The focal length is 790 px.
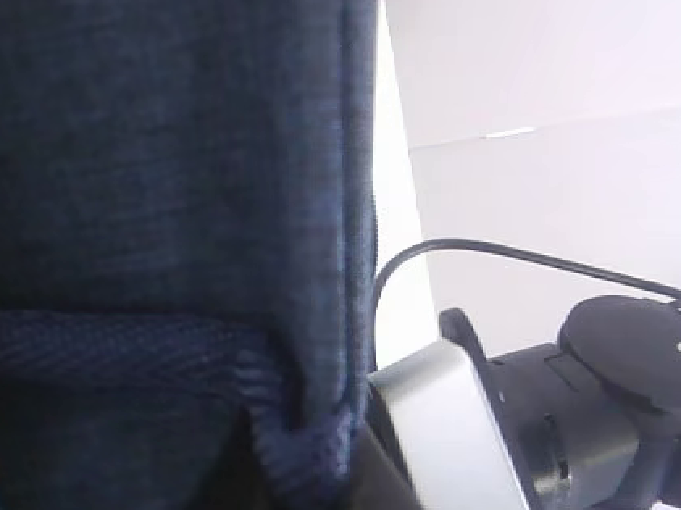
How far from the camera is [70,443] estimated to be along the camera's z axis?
108 mm

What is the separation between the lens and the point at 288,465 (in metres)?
0.096

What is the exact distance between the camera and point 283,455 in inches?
3.82

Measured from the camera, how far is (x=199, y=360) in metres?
0.102

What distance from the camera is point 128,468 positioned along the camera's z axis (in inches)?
4.28

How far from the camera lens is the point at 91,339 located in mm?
102

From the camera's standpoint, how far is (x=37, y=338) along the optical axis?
0.102 m

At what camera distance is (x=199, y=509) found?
89mm
